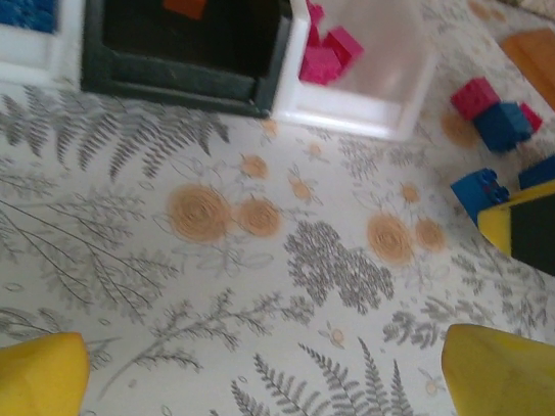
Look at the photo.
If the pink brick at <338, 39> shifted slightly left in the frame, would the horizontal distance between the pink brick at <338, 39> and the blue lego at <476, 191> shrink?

no

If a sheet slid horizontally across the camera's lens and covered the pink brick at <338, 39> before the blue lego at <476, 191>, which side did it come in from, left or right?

left

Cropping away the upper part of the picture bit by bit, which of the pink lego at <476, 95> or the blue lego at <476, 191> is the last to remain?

the blue lego

